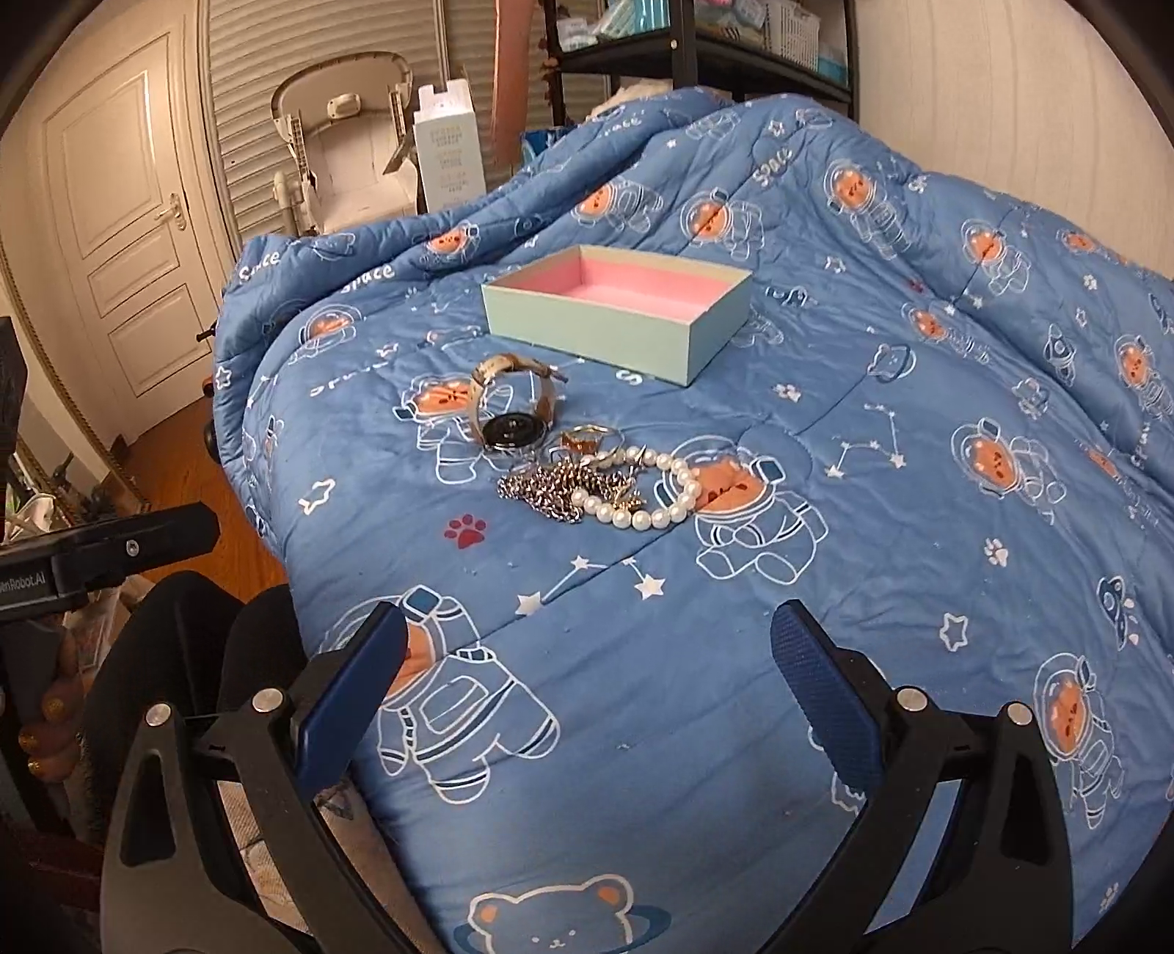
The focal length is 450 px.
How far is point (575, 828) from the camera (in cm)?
11.8
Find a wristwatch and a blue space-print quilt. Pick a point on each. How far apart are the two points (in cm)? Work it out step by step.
Wristwatch: pixel (519, 428), depth ≈ 28.0 cm
Blue space-print quilt: pixel (927, 442), depth ≈ 25.7 cm
Offset across the image ≈ 28.7 cm
Depth offset = 28.0 − 25.7 = 2.3 cm
Total distance = √(offset across the image² + depth offset²) = √(28.7² + 2.3²) = 28.8 cm
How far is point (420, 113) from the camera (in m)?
0.58
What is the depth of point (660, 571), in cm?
20.2
